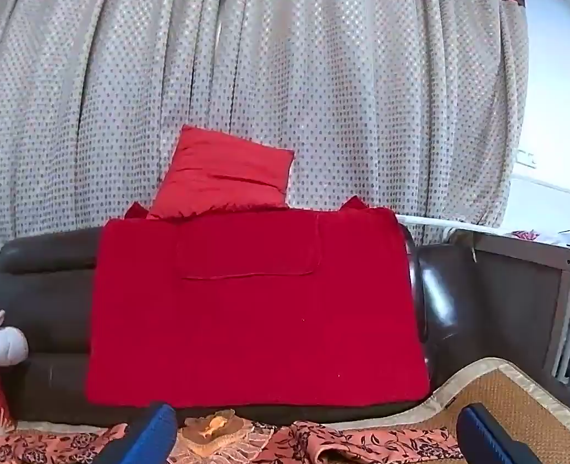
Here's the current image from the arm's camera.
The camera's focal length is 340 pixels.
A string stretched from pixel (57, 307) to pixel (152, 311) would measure 0.308 m.
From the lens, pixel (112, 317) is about 0.775 m away.
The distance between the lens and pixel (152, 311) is 0.795 m.
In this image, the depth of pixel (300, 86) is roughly 1.189 m.
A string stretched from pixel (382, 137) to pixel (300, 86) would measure 0.356 m.
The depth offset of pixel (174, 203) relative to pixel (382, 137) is -0.224 m.
